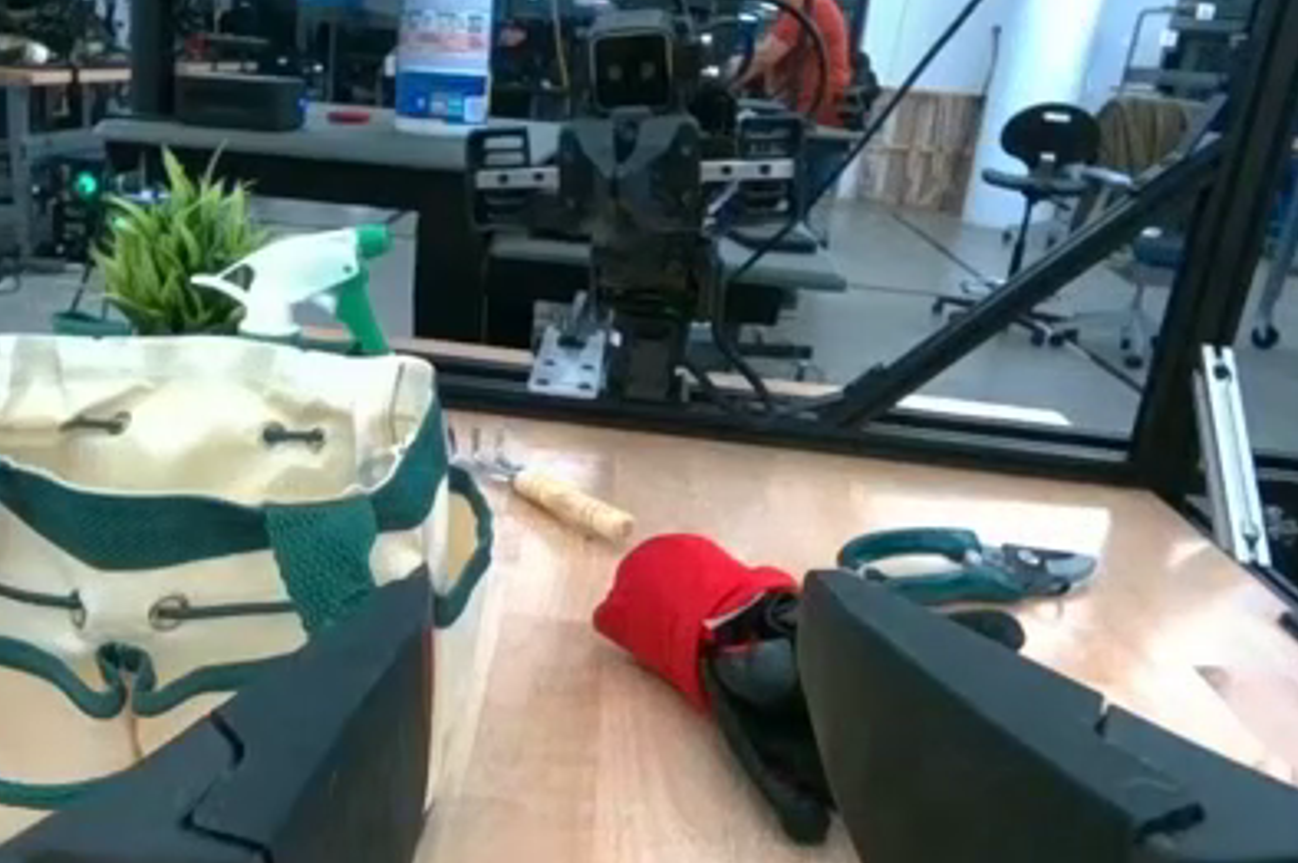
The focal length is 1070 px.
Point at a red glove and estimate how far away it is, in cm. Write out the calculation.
Location: (680, 584)
Opposite edges: (644, 662), (725, 554)
Apparent size = √((725 − 644)² + (662 − 554)²) = 135 px
True size ≈ 5.6 cm
Distance from the camera = focal length × true size / apparent size = 1070 × 5.6 / 135 = 44.4 cm
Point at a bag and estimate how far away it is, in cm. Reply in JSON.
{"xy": [28, 607], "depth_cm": 23.1}
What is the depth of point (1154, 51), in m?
4.871
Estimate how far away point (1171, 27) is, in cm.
481.1
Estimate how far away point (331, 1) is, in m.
1.057
